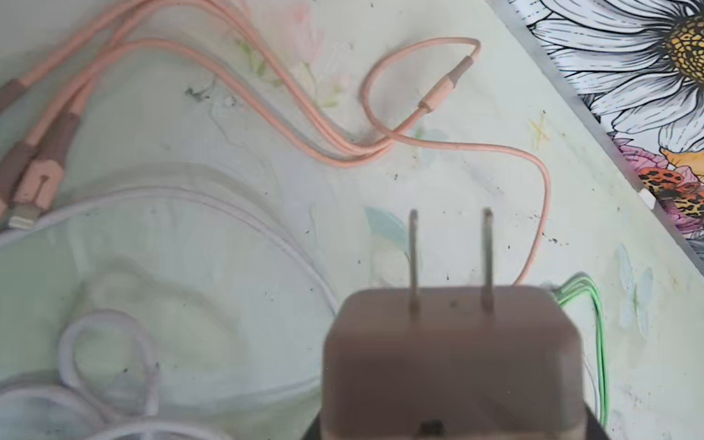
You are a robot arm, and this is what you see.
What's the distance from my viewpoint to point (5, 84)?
Approximately 17.9 centimeters

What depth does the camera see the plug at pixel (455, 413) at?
Approximately 7.3 centimeters

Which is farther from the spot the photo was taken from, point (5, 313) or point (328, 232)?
Point (328, 232)

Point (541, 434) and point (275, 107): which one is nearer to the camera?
Point (541, 434)

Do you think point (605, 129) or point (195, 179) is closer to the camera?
Point (195, 179)

